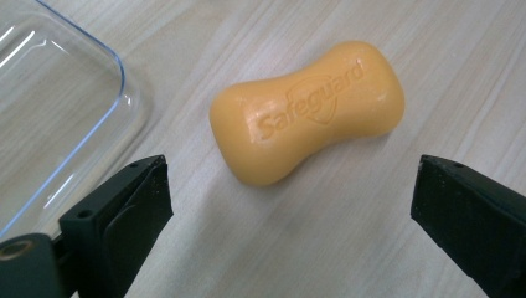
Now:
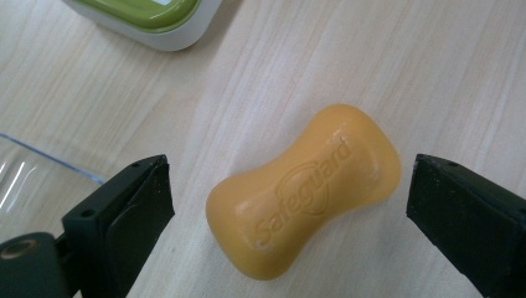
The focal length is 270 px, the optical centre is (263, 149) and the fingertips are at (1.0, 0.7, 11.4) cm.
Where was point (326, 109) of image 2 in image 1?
[345, 43]
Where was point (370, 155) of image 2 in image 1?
[380, 81]
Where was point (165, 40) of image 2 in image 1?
out of view
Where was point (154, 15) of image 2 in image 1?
out of view
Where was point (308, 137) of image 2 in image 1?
[324, 58]
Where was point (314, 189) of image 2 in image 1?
[323, 99]
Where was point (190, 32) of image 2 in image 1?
out of view
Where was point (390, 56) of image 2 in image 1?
[408, 22]
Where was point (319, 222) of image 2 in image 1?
[321, 133]
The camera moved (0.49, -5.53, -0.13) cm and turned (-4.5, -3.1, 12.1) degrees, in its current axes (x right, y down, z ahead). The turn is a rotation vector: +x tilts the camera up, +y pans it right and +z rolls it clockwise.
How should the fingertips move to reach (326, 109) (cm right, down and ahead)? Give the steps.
In image 1: (345, 43)
Lens distortion: small
With the camera's turn undone = (345, 43) rotated by (4.5, 3.1, -12.1) degrees = (337, -2)
Disparity in y = -2 - 109 = -111 px
Pixels from centre = -2 - 149 = -151 px
Depth = (focal length · move down - pixels from centre · move ahead) / disparity = (270 · (-5.53) - (-151) · (-0.13)) / (-111) = (-1493.1 - 19.63) / (-111) = -1512.73 / (-111) = 13.6 cm
Right of the camera = (x - centre x) · depth / focal length = (326 - 263) · 13.6 / 270 = 3.2 cm
Down from the camera = (y - centre y) · depth / focal length = (109 - 149) · 13.6 / 270 = -2.0 cm
Offset = (right, down, depth) - fingertips = (3.2, -2.0, 13.6) - (1.0, 0.7, 11.4) = (2.2, -2.7, 2.2) cm
Is that point where the fingertips would close? no
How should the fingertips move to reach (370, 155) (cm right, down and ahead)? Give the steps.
In image 1: (380, 81)
Lens distortion: small
With the camera's turn undone = (380, 81) rotated by (4.5, 3.1, -12.1) degrees = (381, 30)
Disparity in y = 30 - 155 = -125 px
Pixels from centre = 30 - 149 = -119 px
Depth = (focal length · move down - pixels from centre · move ahead) / disparity = (270 · (-5.53) - (-119) · (-0.13)) / (-125) = (-1493.1 - 15.47) / (-125) = -1508.57 / (-125) = 12.1 cm
Right of the camera = (x - centre x) · depth / focal length = (370 - 263) · 12.1 / 270 = 4.8 cm
Down from the camera = (y - centre y) · depth / focal length = (155 - 149) · 12.1 / 270 = 0.3 cm
Offset = (right, down, depth) - fingertips = (4.8, 0.3, 12.1) - (1.0, 0.7, 11.4) = (3.8, -0.4, 0.7) cm
Is that point where the fingertips would close? maybe
